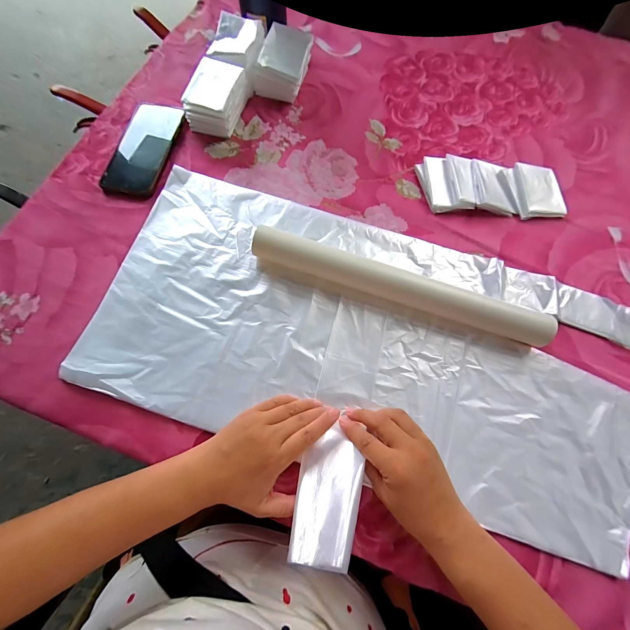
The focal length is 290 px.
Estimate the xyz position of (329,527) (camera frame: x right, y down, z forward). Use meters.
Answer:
(0.011, 0.169, 0.229)

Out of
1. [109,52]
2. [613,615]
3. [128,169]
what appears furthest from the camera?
[109,52]

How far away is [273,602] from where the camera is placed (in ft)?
0.870

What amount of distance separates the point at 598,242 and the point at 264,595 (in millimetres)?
587

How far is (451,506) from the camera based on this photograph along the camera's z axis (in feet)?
0.832

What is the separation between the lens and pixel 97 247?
14.67 inches

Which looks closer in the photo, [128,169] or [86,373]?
[86,373]

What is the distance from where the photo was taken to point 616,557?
28.0 cm

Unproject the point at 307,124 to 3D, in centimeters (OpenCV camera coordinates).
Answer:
(-1.2, -29.5, 44.4)

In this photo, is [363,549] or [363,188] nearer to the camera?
[363,549]

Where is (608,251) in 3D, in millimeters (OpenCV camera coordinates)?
(405, -88, 396)

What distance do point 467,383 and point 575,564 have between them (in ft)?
0.635

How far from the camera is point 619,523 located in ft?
0.959

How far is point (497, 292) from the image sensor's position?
361mm

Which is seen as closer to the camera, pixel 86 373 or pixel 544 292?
pixel 86 373

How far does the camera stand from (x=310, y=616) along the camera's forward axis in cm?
26.6

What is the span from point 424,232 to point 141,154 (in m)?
0.410

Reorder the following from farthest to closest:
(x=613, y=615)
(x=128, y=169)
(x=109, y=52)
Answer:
1. (x=109, y=52)
2. (x=128, y=169)
3. (x=613, y=615)

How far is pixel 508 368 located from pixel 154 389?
412mm

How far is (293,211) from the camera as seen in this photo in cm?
39.3

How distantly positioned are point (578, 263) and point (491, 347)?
18.7 cm

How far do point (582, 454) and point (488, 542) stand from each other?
0.167m

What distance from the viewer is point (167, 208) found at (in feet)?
1.277
